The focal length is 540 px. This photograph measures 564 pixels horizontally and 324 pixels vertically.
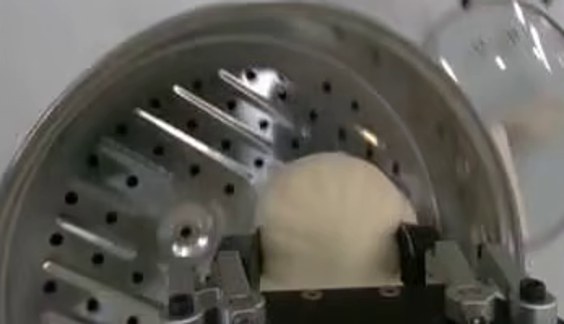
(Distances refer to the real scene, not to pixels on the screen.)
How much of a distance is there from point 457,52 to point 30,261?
1.516 feet

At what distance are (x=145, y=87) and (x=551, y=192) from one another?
1.650 ft

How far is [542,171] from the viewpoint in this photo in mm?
610

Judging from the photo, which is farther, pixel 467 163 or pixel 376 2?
pixel 376 2

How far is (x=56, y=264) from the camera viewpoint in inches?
11.96

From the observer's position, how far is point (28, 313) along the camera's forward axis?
0.980 ft

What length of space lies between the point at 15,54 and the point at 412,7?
389 mm

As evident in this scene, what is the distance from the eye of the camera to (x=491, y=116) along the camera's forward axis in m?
0.585

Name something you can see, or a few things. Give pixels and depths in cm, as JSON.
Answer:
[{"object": "tray", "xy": [129, 191], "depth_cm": 31.8}]

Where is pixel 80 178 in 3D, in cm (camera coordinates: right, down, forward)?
(-11.3, 0.9, 30.7)

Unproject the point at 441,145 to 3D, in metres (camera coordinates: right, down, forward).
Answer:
(0.106, -0.011, 0.353)

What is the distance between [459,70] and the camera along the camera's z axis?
1.885 feet

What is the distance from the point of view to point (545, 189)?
2.007 ft

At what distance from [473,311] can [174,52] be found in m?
0.220

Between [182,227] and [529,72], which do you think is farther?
[529,72]

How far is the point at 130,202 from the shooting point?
12.51 inches

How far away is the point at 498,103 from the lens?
58.8 centimetres

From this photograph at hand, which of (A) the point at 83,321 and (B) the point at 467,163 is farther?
(B) the point at 467,163
